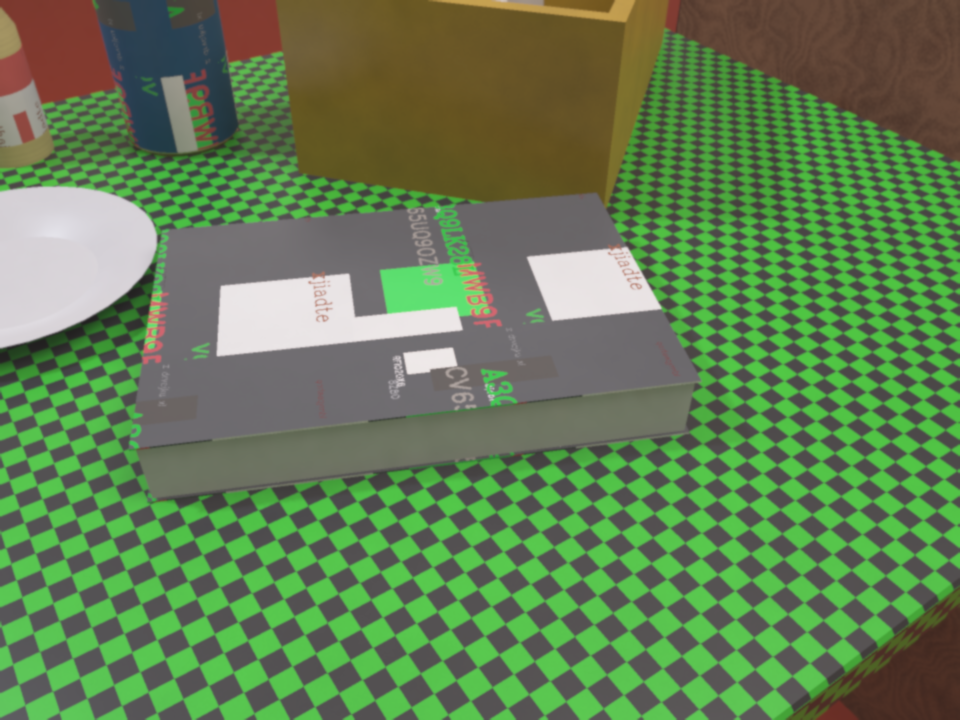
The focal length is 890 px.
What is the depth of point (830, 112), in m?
0.662
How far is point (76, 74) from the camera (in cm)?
266.2
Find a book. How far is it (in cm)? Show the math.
Pixel: (398, 345)
Edges: (141, 368), (657, 302)
Apparent span = sqrt((657 - 141)^2 + (368 - 302)^2) = 520 px
Physical span ≈ 23.7 cm
Depth = focal length * physical span / apparent span = 890 * 23.7 / 520 = 40.6 cm
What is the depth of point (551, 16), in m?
0.474
